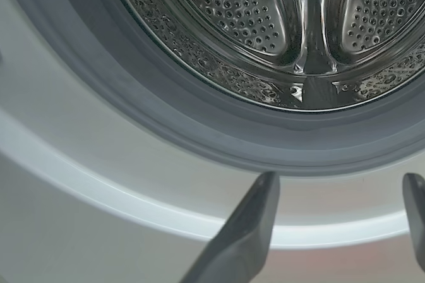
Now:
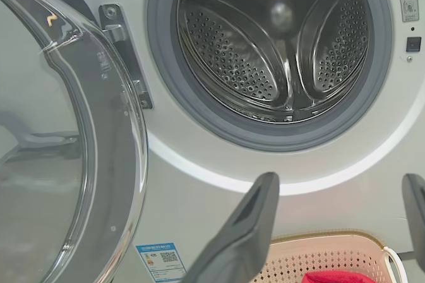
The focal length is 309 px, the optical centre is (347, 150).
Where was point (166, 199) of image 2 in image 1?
[58, 233]
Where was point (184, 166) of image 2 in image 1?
[82, 187]
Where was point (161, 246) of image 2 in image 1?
out of view
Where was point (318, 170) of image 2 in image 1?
[348, 212]
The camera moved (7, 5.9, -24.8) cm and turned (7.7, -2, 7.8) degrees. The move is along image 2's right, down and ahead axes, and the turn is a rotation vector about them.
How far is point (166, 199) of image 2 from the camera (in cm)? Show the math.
In image 1: (58, 233)
Lens distortion: too large to triangulate
Estimated depth ≈ 49.6 cm
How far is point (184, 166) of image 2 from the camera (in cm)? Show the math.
In image 1: (82, 187)
Lens distortion: too large to triangulate
Estimated depth ≈ 46.8 cm
